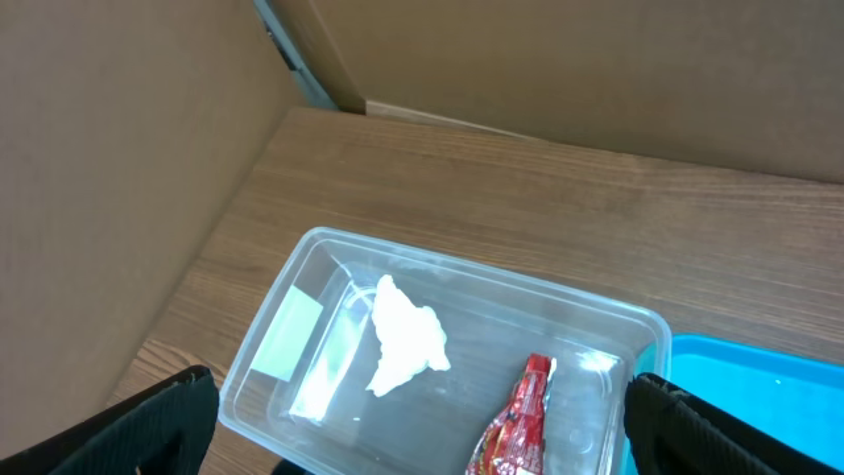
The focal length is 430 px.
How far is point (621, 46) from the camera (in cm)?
38.9
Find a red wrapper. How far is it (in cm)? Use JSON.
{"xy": [511, 446], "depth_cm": 34.6}
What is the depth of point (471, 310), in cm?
43.6
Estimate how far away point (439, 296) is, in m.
0.444
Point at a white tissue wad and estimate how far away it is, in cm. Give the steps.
Pixel: (409, 330)
Edge pixels: (377, 335), (445, 340)
Span in the image = sqrt((445 - 377)^2 + (340 - 335)^2) = 68 px
True span: about 6.4 cm
Depth = focal length * true span / span in the image = 430 * 6.4 / 68 = 40.5 cm
